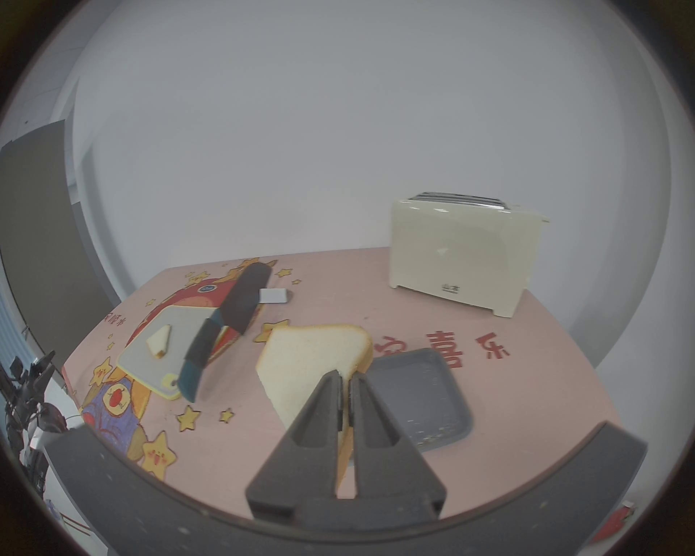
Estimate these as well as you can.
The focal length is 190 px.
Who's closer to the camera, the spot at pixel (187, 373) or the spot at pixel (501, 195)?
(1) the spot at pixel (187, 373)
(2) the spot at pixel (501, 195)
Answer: 1
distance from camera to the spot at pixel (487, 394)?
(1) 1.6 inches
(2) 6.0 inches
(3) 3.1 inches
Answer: 2
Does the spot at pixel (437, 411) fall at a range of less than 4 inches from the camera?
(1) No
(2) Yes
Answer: 1
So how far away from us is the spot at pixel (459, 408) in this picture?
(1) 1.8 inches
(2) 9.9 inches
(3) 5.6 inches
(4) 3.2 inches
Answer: 3
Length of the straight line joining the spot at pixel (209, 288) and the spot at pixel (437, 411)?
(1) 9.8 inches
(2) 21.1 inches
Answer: 2
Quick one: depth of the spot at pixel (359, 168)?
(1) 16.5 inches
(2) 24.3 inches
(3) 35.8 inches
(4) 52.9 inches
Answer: 1
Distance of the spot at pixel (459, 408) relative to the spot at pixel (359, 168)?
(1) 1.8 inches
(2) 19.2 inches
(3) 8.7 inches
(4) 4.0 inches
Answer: 2
